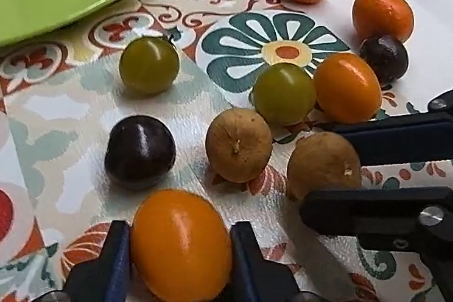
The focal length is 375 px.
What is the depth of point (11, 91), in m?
0.183
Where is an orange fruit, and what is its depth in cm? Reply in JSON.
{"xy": [180, 254], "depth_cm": 10.1}
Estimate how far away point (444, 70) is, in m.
0.195
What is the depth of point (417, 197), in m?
0.090
